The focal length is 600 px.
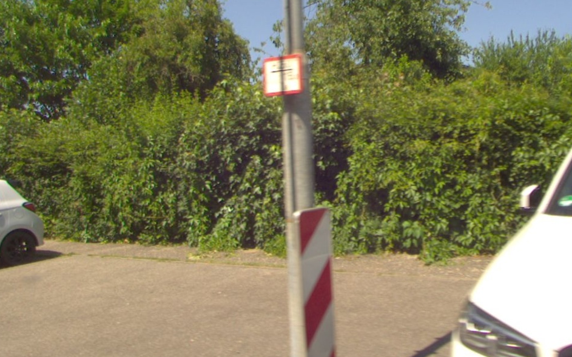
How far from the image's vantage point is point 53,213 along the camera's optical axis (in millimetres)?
13189

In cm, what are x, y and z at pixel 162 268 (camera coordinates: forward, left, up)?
(855, 174, -124)

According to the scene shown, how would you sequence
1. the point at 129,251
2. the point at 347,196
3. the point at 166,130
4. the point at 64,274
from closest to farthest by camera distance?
the point at 64,274, the point at 347,196, the point at 129,251, the point at 166,130

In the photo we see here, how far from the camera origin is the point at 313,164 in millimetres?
9748

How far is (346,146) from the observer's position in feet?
29.6

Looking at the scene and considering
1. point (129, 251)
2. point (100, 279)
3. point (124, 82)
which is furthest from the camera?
point (124, 82)

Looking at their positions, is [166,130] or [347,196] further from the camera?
[166,130]

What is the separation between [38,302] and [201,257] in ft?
8.85

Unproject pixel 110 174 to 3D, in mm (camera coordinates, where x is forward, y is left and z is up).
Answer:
(11573, 3306, 75)

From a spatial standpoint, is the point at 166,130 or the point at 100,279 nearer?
the point at 100,279

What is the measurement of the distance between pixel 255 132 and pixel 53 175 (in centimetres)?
553

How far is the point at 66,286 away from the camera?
25.9 feet

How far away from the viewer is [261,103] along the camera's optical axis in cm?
965

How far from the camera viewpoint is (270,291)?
6675 mm

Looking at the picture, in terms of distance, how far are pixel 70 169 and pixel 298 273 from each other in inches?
289

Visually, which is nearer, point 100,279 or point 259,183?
point 100,279

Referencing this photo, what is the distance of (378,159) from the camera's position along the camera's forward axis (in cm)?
873

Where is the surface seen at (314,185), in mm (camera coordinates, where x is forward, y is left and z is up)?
(9932, -482, -120)

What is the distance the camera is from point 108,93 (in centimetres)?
1882

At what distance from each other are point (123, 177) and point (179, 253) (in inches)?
97.5

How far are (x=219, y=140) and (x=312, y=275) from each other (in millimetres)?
3786

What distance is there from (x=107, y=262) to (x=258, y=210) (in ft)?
8.02

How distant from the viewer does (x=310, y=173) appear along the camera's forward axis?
10.3 m
